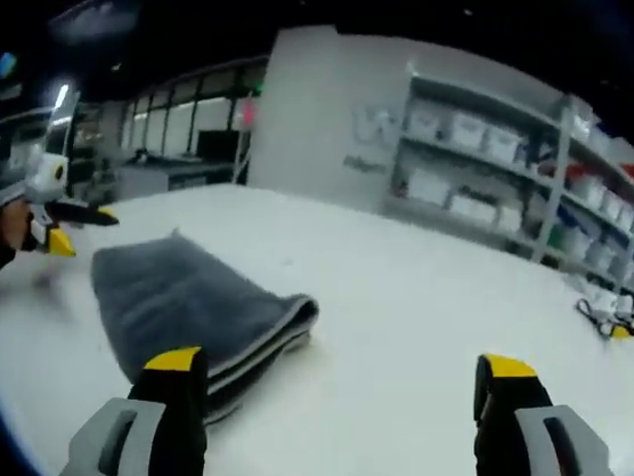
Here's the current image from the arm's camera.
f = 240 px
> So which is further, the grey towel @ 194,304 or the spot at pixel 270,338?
the grey towel @ 194,304
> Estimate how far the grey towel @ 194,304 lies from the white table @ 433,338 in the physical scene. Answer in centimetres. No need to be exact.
about 29 centimetres
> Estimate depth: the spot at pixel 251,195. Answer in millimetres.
about 925 millimetres
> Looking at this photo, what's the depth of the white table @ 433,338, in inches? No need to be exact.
about 11 inches
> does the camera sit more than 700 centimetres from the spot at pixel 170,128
no
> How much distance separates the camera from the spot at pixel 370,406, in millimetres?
about 170 millimetres
